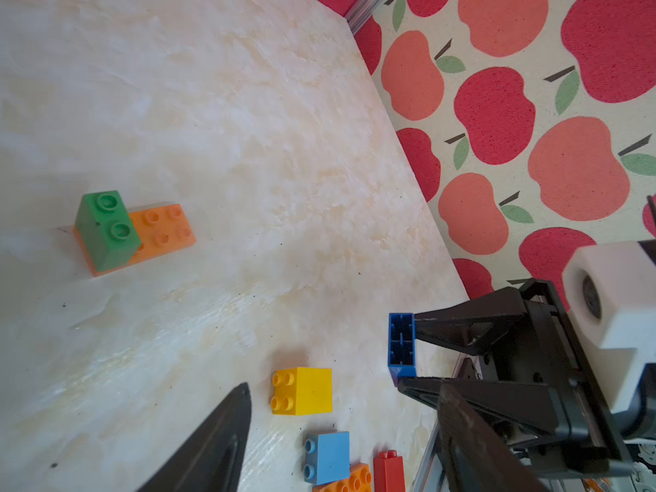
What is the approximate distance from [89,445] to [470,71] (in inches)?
29.45

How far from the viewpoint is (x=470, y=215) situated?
2.092 feet

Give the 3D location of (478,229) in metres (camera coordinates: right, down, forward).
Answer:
(0.361, -0.037, 0.634)

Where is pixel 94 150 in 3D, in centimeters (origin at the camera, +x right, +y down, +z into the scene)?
(-16.6, -6.4, 20.6)

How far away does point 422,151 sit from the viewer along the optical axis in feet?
2.197

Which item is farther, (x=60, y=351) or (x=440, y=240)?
(x=440, y=240)

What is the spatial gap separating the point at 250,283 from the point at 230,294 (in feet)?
0.068

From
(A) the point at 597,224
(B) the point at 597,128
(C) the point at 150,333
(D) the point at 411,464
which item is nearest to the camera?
(C) the point at 150,333

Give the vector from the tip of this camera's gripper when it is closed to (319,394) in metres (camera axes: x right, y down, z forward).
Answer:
(-0.012, 0.066, 0.135)

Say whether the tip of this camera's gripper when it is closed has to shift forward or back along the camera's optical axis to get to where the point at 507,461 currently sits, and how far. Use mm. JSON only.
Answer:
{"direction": "back", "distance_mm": 35}

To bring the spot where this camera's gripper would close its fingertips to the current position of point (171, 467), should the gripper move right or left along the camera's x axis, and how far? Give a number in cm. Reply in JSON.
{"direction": "left", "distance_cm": 4.1}

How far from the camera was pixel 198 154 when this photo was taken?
0.857 feet

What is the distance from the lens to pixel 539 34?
0.483 metres

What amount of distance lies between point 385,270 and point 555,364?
0.912 ft

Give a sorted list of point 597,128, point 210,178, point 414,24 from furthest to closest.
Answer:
point 414,24, point 597,128, point 210,178

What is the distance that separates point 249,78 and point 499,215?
22.25 inches

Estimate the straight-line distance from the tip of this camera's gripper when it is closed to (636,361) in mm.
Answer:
120

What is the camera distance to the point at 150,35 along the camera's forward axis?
0.874 ft

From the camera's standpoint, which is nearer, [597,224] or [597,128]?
[597,128]

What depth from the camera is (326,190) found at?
14.93 inches

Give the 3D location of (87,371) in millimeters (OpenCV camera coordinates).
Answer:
(-138, 68, 168)

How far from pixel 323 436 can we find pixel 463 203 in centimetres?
57.6

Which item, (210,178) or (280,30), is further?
(280,30)

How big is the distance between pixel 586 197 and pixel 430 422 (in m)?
0.495

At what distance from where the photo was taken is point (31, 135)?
0.606ft

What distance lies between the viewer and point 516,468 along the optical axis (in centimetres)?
5.9

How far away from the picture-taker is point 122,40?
9.69 inches
